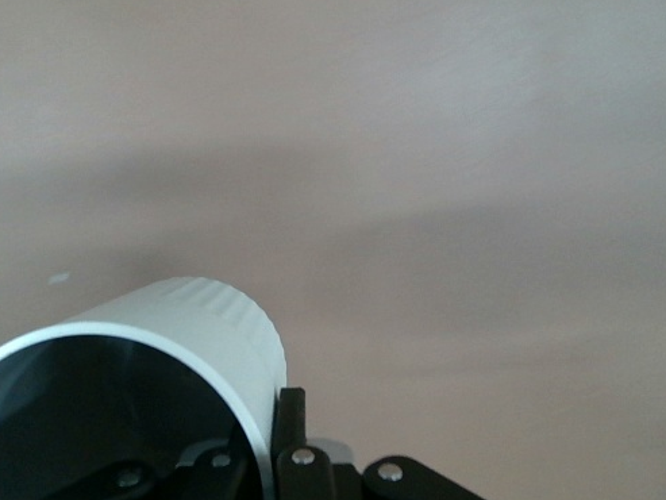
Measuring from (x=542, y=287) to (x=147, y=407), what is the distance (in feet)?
0.82

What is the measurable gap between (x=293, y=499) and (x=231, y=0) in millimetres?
281

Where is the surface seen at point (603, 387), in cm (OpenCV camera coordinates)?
(18.1, 9.2, 36.2)

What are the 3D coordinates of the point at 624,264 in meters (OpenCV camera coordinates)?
(0.186, 0.009, 0.341)

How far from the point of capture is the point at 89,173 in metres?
0.32

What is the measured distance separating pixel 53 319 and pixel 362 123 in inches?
9.58

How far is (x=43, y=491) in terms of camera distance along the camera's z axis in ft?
0.54

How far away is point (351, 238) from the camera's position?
33.5 cm

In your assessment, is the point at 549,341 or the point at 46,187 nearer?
the point at 46,187

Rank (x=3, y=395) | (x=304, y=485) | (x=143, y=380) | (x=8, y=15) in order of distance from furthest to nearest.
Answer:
1. (x=8, y=15)
2. (x=143, y=380)
3. (x=3, y=395)
4. (x=304, y=485)

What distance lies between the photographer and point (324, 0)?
0.30 m

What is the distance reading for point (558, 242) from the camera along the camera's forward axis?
0.34m

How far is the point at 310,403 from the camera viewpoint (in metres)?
0.36

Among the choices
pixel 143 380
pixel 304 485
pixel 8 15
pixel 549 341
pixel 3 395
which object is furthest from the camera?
pixel 549 341

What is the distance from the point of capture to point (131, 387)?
0.689ft

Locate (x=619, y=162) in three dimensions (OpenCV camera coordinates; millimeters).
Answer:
(175, -54, 324)

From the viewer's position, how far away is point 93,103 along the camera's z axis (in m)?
0.31

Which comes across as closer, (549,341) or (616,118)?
(616,118)

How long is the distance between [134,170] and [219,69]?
0.08 m

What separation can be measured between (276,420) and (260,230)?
0.643 ft

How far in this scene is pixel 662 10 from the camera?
0.30m

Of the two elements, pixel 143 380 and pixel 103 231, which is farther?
pixel 103 231

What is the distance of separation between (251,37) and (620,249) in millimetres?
265
